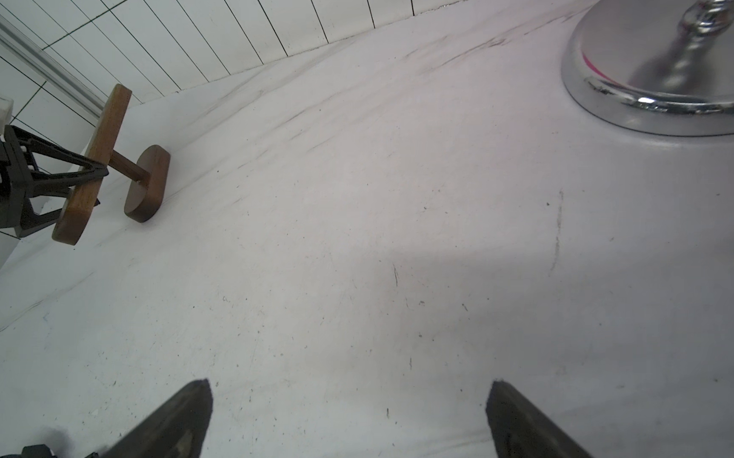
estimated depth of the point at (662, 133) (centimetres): 21
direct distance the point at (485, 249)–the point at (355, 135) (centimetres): 17
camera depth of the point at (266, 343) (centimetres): 23
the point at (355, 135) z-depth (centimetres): 31
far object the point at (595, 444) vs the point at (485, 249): point at (485, 249)
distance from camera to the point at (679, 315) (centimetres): 16
